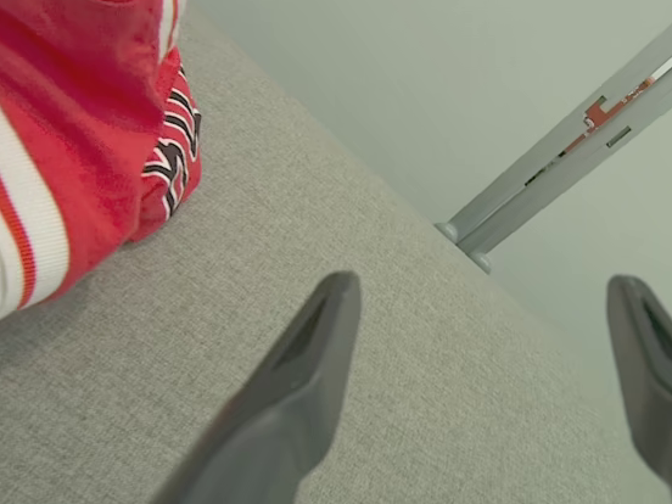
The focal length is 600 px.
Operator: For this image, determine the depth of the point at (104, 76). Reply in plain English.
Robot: Measured from the camera, the point at (104, 76) is 185 mm away.
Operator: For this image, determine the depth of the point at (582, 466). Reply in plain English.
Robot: Measured from the camera, the point at (582, 466) is 368 mm away.
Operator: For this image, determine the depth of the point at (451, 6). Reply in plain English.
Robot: Measured from the camera, the point at (451, 6) is 670 mm away.
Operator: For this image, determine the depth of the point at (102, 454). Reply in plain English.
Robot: Measured from the camera, the point at (102, 454) is 209 mm away.
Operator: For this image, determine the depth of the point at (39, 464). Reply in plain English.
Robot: Measured from the camera, the point at (39, 464) is 198 mm away.
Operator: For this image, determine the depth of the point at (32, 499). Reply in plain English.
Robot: Measured from the camera, the point at (32, 499) is 191 mm away.
